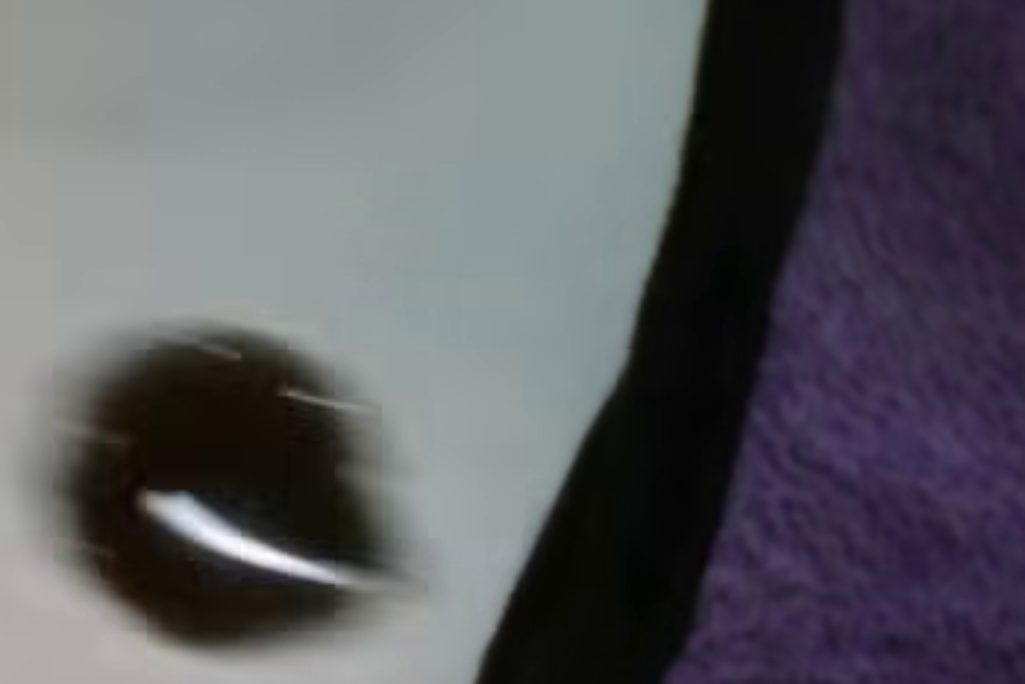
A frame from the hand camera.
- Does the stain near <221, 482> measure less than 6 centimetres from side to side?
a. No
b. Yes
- b.
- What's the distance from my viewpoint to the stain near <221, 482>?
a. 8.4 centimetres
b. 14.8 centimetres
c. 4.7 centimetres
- b.
